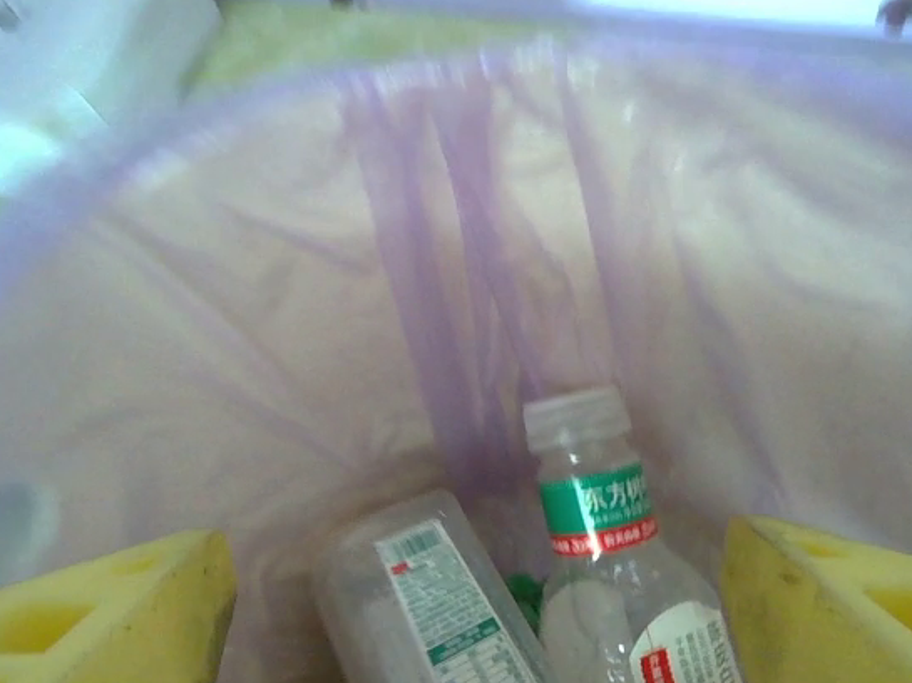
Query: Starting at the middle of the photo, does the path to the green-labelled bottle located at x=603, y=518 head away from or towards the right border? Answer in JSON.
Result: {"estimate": "towards"}
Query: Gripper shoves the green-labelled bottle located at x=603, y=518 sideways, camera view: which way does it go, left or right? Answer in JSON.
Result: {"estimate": "right"}
